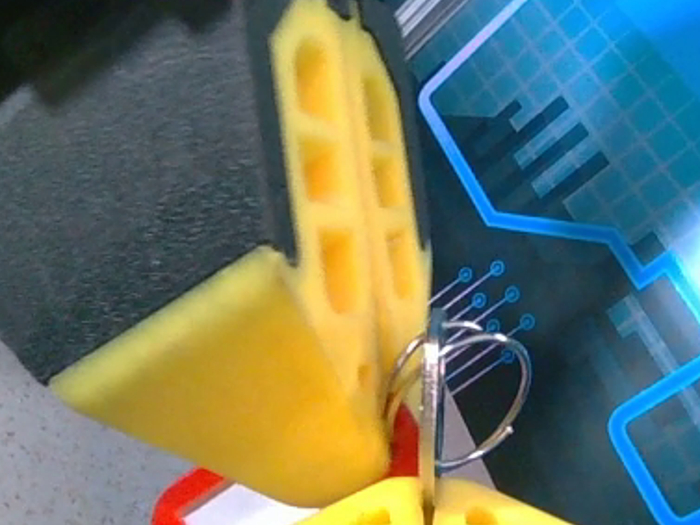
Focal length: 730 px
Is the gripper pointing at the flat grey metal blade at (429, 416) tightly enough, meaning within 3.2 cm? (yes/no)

Yes

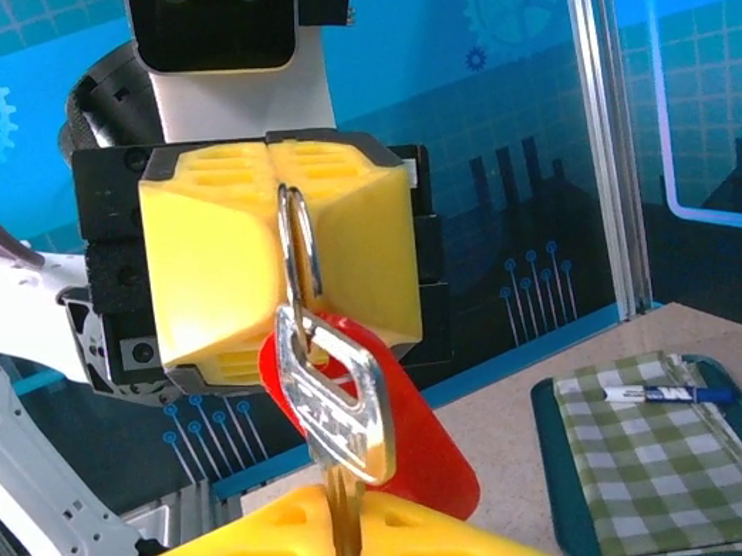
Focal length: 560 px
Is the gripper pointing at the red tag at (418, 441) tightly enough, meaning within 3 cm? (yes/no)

Yes

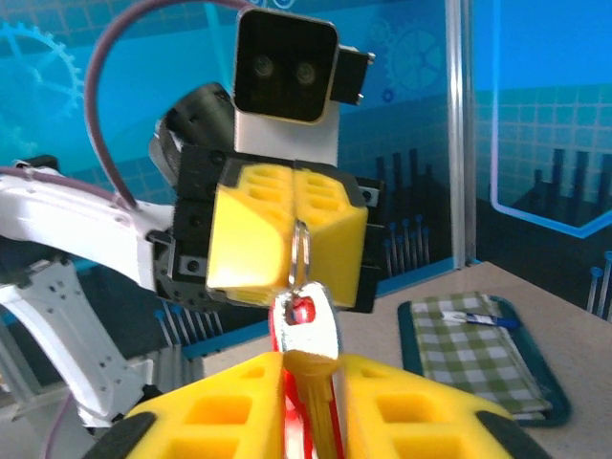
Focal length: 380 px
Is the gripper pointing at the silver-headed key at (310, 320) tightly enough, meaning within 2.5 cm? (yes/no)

Yes

